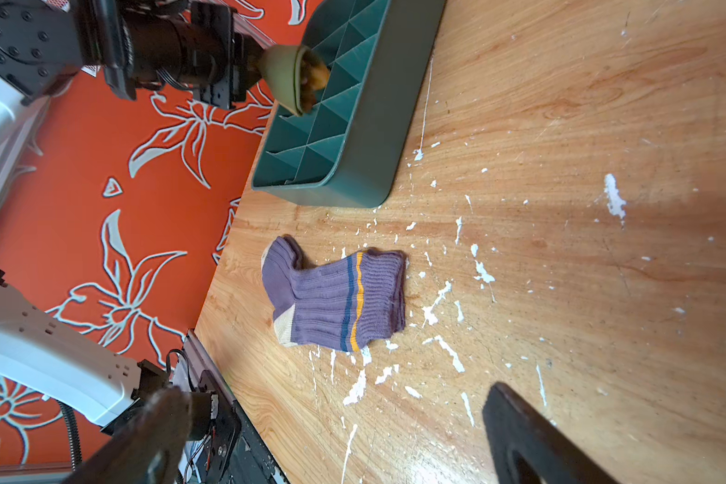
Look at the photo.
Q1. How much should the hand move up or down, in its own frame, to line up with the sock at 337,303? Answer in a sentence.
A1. The gripper's vertical error to the sock at 337,303, expressed in its own frame, is 142 millimetres down.

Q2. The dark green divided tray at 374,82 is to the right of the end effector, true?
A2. yes

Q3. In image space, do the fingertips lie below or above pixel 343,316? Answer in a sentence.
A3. In the picture, the fingertips are below pixel 343,316.

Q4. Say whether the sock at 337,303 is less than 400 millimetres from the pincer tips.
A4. yes

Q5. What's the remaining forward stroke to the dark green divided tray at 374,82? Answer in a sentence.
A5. The axial distance from the jaws to the dark green divided tray at 374,82 is 274 millimetres.

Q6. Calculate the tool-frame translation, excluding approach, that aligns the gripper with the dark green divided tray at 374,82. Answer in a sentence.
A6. The alignment correction needed for the dark green divided tray at 374,82 in gripper coordinates is 41 millimetres to the right and 65 millimetres up.

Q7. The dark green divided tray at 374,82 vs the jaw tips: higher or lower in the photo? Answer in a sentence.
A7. In the photo, the dark green divided tray at 374,82 appears higher than the jaw tips.

